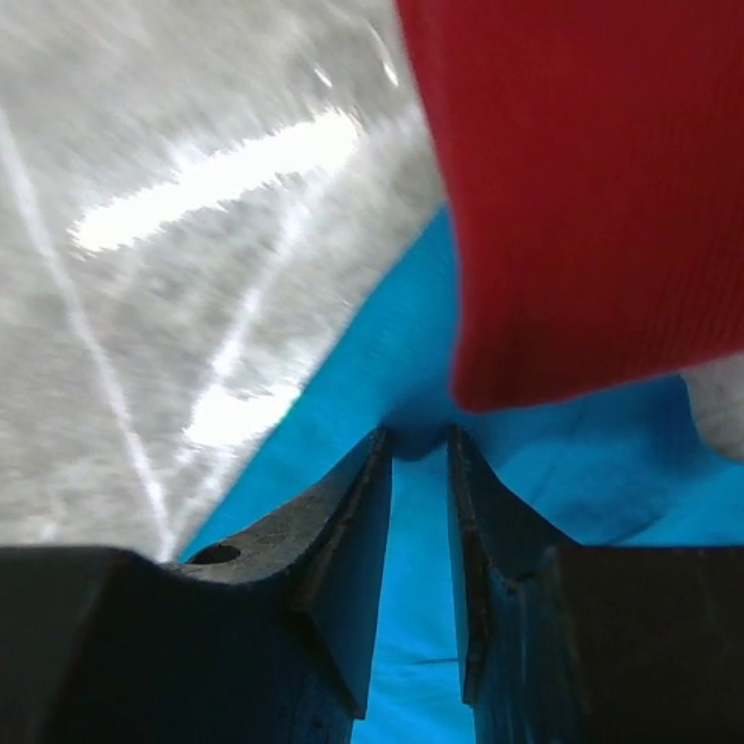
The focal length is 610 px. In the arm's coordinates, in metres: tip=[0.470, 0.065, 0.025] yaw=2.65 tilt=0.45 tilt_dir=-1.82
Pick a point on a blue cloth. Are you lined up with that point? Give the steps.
Blue cloth: pixel (614, 464)
Where the gripper would land: (422, 427)
Offset right in the image ≈ 0.049 m
Offset up in the image ≈ -0.008 m
Image right, in the arm's axes = (cos(yaw), sin(yaw)) = (cos(2.65), sin(2.65)) = (-0.882, 0.472)
Image up, in the arm's axes = (-sin(yaw), cos(yaw)) = (-0.472, -0.882)
Move = offset right * image right + offset up * image up = 0.049 * (-0.882, 0.472) + (-0.008) * (-0.472, -0.882) = (-0.039, 0.030) m
Goal = tip + move = (0.470, 0.065) + (-0.039, 0.030) = (0.431, 0.095) m
Distance to move = sqrt((-0.039)^2 + 0.030^2) = 0.049 m
Lined up (within 0.02 m)? 0.049 >= 0.02, so no
